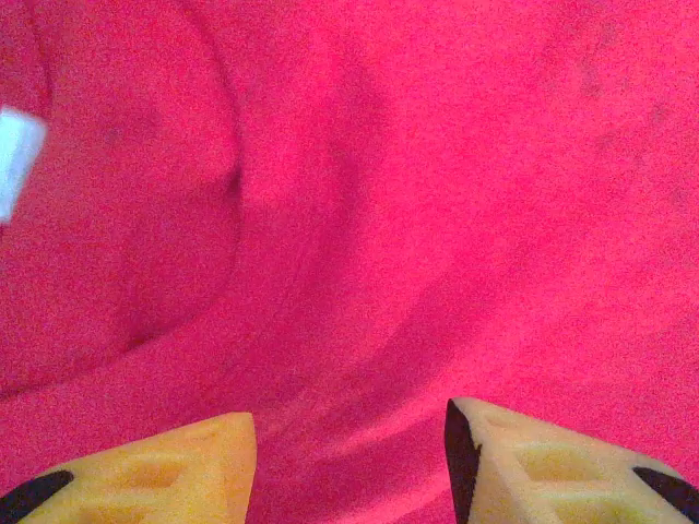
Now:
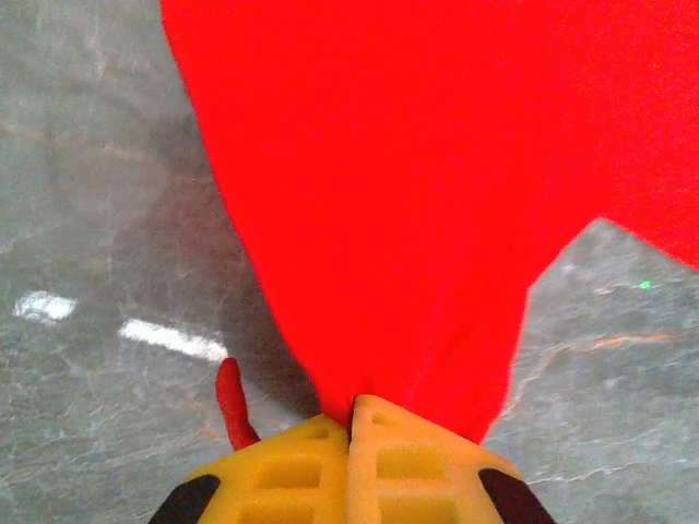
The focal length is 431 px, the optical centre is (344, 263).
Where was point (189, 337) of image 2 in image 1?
out of view
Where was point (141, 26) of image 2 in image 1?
out of view
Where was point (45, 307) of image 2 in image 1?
out of view
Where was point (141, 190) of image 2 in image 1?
out of view
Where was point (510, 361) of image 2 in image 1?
out of view
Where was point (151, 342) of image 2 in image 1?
out of view
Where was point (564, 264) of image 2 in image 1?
out of view
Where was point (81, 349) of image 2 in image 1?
out of view
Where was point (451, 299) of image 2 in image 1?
out of view
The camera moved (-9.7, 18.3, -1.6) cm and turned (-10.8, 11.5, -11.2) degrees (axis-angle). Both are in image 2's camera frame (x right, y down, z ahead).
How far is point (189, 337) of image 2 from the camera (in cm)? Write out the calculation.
Match in image 1: out of view, so can't triangulate
Depth ≈ 15.8 cm
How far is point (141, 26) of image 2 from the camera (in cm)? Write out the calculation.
Match in image 1: out of view, so can't triangulate
Depth ≈ 13.0 cm
